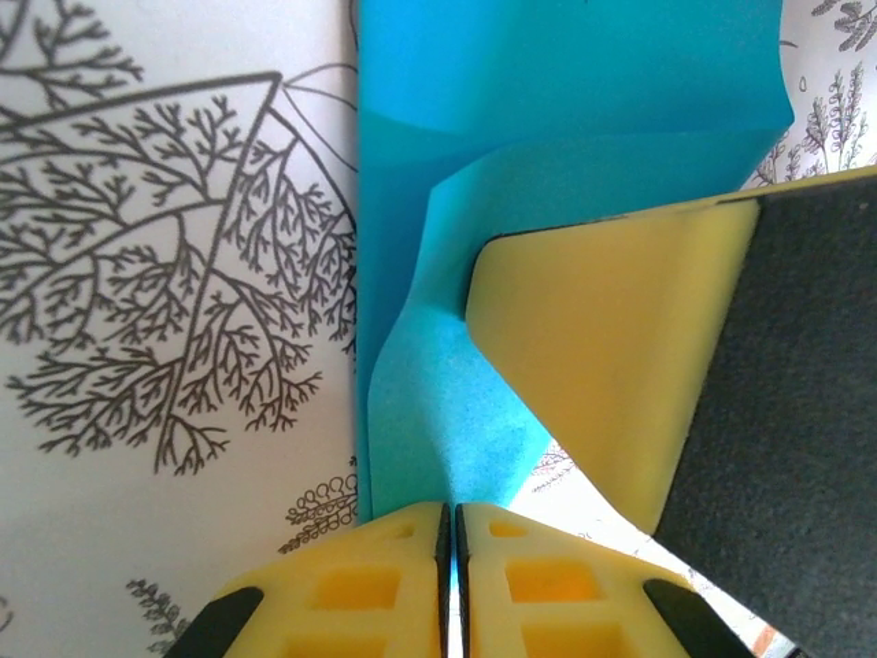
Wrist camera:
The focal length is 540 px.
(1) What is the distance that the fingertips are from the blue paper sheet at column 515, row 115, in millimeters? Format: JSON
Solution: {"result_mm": 68}
